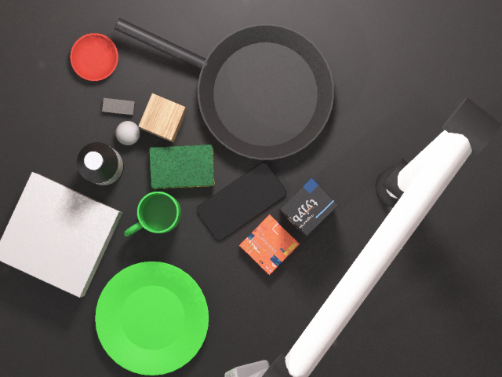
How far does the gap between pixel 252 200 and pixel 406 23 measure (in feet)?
1.38

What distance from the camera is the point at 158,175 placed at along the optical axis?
7.806 ft

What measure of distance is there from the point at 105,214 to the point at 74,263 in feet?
0.33

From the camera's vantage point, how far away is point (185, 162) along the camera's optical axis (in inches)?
93.71

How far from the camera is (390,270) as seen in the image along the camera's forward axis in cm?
240.5

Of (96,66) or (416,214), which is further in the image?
(96,66)

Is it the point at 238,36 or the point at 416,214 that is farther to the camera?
the point at 238,36

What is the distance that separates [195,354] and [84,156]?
40.5cm

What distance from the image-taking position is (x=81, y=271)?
7.658 ft

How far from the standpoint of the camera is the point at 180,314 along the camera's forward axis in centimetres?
239.8

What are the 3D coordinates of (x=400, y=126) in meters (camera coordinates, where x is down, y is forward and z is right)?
(-0.110, 2.415, 0.267)

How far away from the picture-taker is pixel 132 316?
239.8 centimetres

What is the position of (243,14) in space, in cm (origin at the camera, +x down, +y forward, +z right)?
(-31.2, 242.3, -1.3)

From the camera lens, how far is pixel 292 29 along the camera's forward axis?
2.38 meters

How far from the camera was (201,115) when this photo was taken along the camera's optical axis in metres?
2.37

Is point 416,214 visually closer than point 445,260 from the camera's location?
Yes

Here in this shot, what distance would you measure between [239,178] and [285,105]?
6.08 inches
